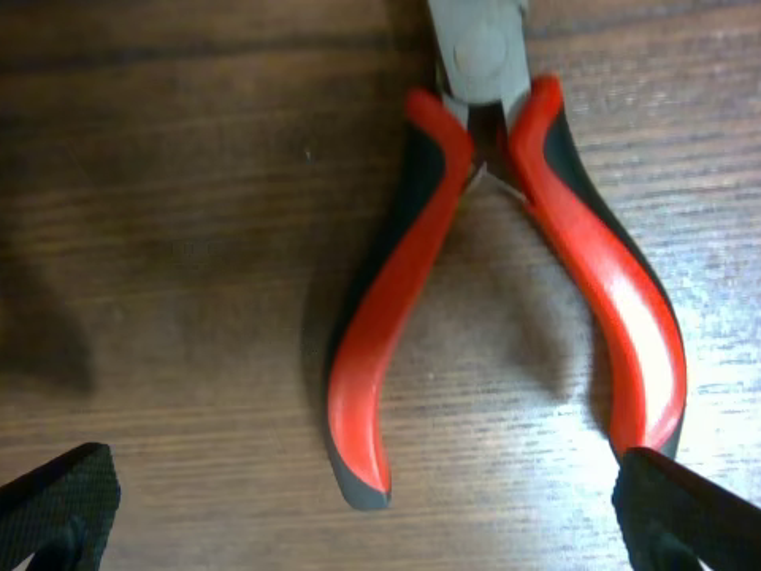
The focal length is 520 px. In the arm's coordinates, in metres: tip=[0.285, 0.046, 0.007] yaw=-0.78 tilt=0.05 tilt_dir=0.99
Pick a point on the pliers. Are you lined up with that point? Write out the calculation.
Pliers: pixel (476, 24)
Where the gripper would land: (364, 443)
Gap right in the image: about 0.017 m
Gap up in the image: about 0.076 m
Image right, in the arm's axes = (cos(yaw), sin(yaw)) = (cos(-0.78), sin(-0.78)) = (0.711, -0.703)
Image up, in the arm's axes = (-sin(yaw), cos(yaw)) = (0.703, 0.711)
Move = gap right * image right + gap up * image up = 0.017 * (0.711, -0.703) + 0.076 * (0.703, 0.711) = (0.066, 0.042) m
Goal = tip + move = (0.285, 0.046) + (0.066, 0.042) = (0.351, 0.088) m
Distance to move = sqrt(0.066^2 + 0.042^2) = 0.078 m
Lined up (within 0.02 m)? 0.078 >= 0.02, so no
